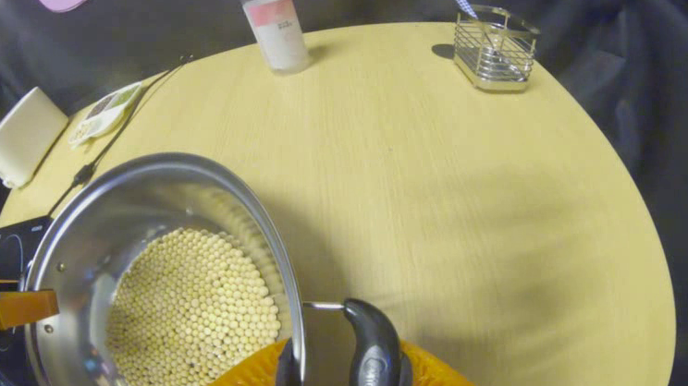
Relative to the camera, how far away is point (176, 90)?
1.420ft

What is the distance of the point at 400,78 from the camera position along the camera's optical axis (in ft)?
1.164

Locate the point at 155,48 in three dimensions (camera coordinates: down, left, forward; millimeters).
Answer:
(-363, 391, 469)

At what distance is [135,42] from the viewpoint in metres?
0.440

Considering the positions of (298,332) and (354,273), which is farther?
(354,273)

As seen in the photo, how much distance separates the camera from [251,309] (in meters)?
0.178

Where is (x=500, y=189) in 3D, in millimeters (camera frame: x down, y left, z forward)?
(-6, -139, 238)

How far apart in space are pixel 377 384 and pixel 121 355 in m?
0.230

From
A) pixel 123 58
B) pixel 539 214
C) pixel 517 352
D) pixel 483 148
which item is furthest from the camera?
pixel 123 58

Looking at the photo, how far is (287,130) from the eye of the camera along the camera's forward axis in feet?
1.031

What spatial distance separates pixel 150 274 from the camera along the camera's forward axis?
207mm

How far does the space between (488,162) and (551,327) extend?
17.5cm

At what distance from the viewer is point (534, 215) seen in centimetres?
21.8

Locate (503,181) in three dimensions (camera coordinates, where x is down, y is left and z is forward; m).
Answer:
(-0.015, -0.144, 0.242)

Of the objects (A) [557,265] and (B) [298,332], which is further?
(A) [557,265]

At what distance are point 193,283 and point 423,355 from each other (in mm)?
174

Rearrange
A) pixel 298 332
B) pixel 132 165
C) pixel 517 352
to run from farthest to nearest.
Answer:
pixel 132 165, pixel 517 352, pixel 298 332

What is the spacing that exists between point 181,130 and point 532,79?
495 mm

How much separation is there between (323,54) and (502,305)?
0.437m

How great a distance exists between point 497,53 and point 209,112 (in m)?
0.375

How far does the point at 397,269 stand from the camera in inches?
8.16

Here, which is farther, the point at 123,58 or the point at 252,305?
the point at 123,58

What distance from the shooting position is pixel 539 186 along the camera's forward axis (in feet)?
0.770
